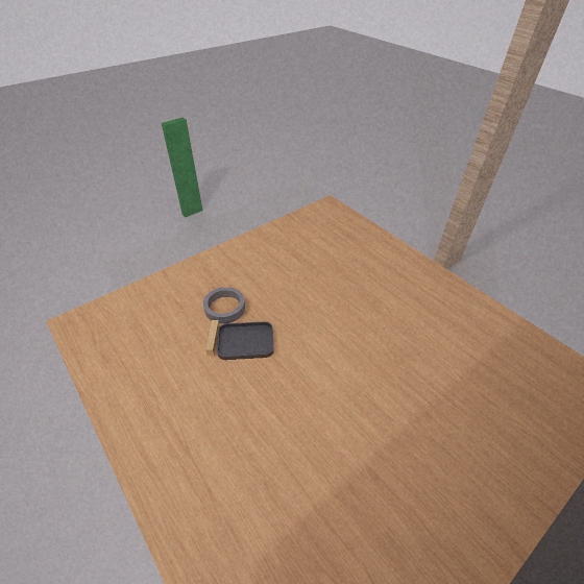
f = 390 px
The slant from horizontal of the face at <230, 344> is 0 deg.
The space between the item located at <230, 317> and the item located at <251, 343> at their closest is 1.1 centimetres.
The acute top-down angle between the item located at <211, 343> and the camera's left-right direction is 89 deg.
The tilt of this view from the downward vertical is 44 deg.
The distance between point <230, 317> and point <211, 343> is 8.6 centimetres.
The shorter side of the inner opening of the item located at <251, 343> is 8.6 centimetres.
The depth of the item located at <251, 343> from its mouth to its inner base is 1.0 centimetres.
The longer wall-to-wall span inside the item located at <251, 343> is 11.8 centimetres.
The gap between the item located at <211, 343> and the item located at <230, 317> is 0.8 centimetres.
